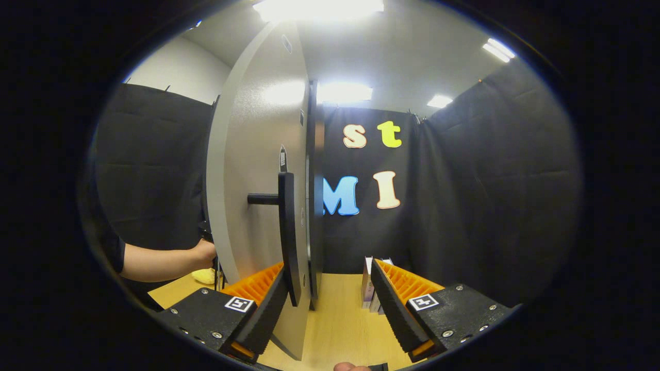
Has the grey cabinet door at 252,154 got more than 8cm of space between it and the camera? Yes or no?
yes
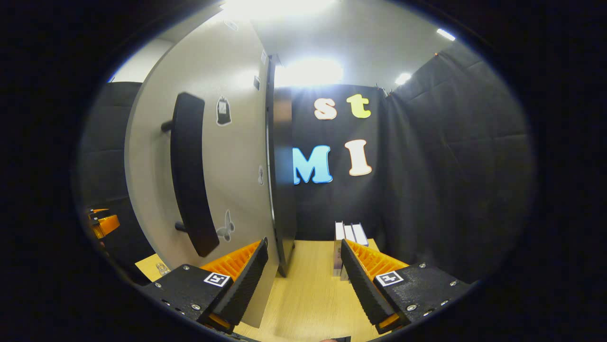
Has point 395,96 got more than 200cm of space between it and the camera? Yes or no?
no
